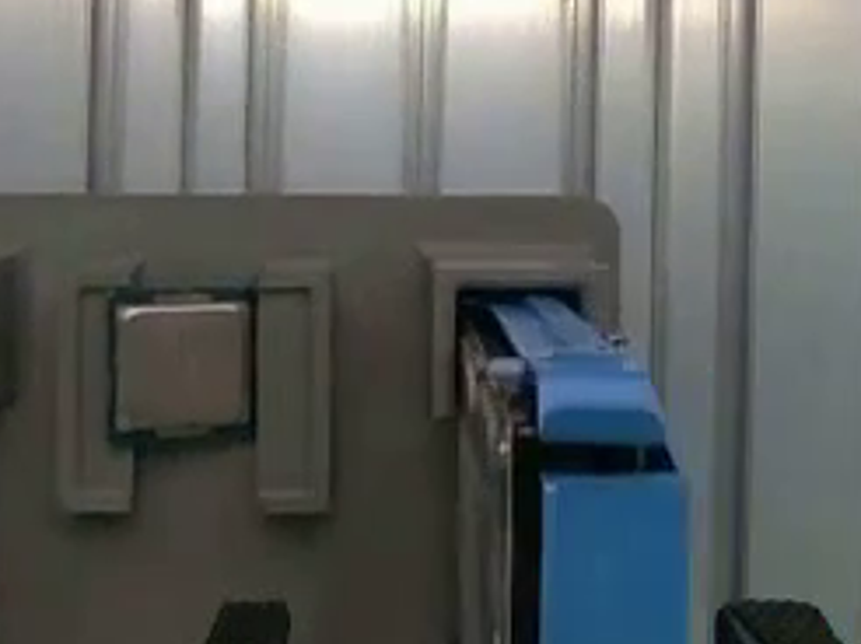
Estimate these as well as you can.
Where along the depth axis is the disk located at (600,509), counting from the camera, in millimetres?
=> Roughly 191 millimetres from the viewpoint.
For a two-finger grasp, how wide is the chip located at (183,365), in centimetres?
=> It measures about 3.2 centimetres.
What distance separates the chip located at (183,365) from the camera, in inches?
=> It's about 13.1 inches away.
